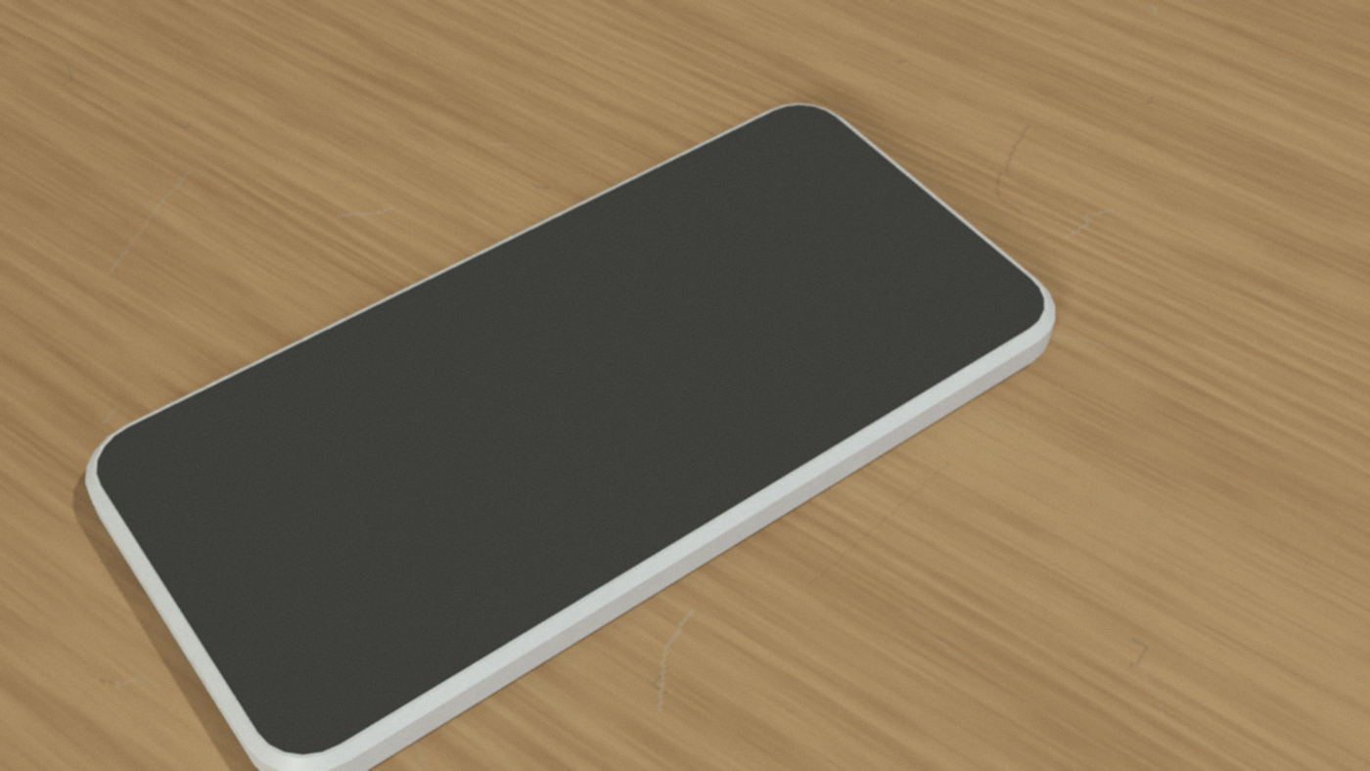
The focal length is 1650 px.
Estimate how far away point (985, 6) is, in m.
0.342
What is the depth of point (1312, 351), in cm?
28.0
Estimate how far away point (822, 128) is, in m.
0.304
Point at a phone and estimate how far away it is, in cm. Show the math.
Location: (552, 431)
Endpoints: (176, 640), (920, 183)
Size in the image = √((920 − 176)² + (640 − 183)²) = 873 px
True size ≈ 14.7 cm
Depth = focal length × true size / size in the image = 1650 × 14.7 / 873 = 27.8 cm
